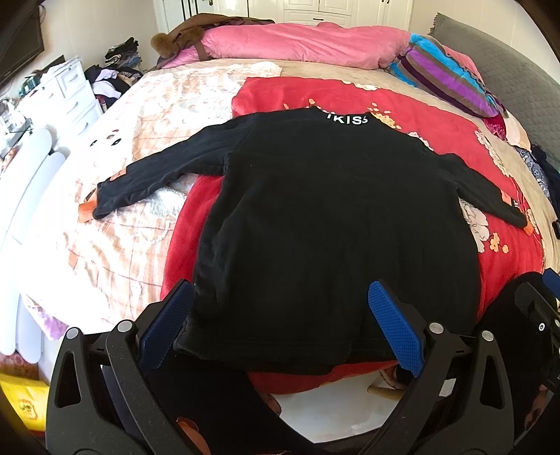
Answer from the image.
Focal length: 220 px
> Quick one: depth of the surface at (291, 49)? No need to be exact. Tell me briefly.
The estimated depth of the surface at (291, 49) from the camera is 672 millimetres.
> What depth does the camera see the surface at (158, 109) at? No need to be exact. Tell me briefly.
The camera sees the surface at (158, 109) at a depth of 489 millimetres.
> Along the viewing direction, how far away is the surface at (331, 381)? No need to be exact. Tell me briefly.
In camera coordinates, the surface at (331, 381) has a depth of 219 millimetres.
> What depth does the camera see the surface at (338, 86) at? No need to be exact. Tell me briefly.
The depth of the surface at (338, 86) is 522 millimetres.
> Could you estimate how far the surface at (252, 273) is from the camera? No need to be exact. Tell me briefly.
The distance between the lens and the surface at (252, 273) is 225 millimetres.
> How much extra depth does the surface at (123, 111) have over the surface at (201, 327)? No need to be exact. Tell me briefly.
The surface at (123, 111) is farther from the camera than the surface at (201, 327) by 339 millimetres.
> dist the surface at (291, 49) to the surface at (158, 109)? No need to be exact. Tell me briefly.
The 3D distance between the surface at (291, 49) and the surface at (158, 109) comes to 584 millimetres.
